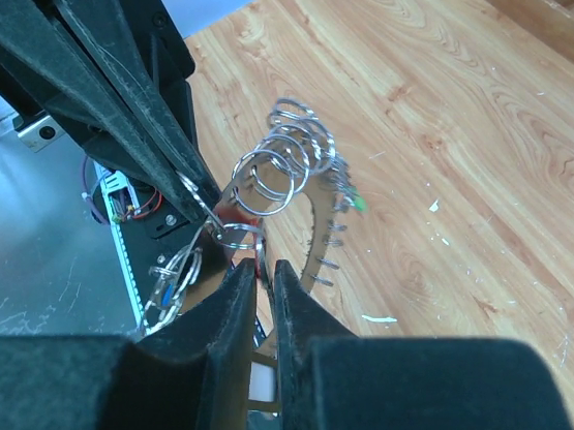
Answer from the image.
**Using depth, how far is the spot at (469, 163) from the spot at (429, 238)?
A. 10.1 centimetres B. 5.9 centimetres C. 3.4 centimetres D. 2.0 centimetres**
A

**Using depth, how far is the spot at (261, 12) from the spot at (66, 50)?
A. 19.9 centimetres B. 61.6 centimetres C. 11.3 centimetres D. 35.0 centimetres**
B

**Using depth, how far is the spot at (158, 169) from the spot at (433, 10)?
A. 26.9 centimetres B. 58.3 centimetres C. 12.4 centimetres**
B

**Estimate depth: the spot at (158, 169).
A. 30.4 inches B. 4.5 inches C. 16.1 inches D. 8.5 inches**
B

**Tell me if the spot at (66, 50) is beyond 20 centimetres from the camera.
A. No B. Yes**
A

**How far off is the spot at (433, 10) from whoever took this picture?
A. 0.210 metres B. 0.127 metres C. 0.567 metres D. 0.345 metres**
C

